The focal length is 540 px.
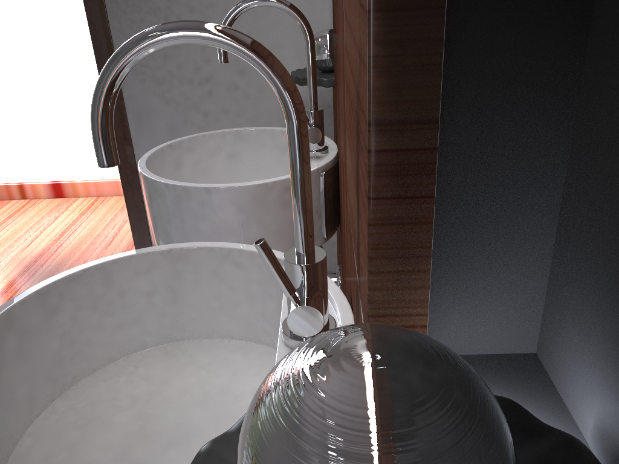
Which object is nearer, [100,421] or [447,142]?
[447,142]

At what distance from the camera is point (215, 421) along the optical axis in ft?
2.13

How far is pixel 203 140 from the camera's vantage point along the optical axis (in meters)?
1.28

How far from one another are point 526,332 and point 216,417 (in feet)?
1.39

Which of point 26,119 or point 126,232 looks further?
point 26,119

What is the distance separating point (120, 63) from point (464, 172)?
29 cm

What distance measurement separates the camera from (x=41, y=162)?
331cm

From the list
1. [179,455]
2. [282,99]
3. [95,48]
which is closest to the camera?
[282,99]

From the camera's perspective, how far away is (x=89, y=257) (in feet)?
8.63

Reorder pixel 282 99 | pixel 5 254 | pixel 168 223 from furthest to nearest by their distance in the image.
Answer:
pixel 5 254, pixel 168 223, pixel 282 99

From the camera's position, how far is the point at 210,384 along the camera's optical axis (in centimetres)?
71

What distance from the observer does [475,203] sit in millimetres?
323

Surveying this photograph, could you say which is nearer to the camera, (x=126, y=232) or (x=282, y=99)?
(x=282, y=99)

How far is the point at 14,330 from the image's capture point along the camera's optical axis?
24.5 inches

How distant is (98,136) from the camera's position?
18.1 inches

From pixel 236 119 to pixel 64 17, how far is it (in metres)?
1.97

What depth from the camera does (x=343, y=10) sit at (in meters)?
0.57

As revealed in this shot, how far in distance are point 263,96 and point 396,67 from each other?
1305mm

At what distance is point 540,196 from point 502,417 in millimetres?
176

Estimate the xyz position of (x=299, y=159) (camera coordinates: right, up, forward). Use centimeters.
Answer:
(-1, 6, 47)

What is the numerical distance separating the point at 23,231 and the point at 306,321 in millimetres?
2918

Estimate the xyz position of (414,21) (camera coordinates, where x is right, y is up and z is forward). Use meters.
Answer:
(0.05, 0.11, 0.28)

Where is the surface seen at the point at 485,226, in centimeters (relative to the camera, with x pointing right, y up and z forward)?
(11, 0, 33)
